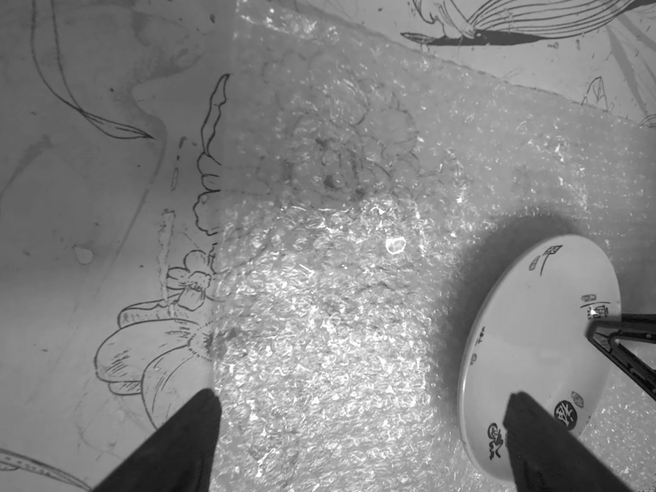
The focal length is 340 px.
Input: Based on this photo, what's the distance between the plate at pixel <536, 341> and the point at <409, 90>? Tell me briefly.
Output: About 179 mm apart.
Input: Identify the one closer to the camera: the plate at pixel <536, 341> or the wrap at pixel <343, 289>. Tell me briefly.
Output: The wrap, I think.
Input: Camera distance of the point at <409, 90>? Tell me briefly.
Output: I'd estimate 162 mm.
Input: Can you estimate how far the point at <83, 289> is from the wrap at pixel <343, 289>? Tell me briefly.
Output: Roughly 104 mm.
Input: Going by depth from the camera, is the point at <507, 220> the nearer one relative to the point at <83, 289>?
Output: no
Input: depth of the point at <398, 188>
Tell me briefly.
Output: Around 170 mm.
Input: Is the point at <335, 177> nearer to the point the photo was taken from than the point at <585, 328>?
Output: yes
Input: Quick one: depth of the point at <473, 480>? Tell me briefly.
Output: Roughly 229 mm from the viewpoint.
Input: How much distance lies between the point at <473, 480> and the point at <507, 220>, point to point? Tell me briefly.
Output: Approximately 167 mm.
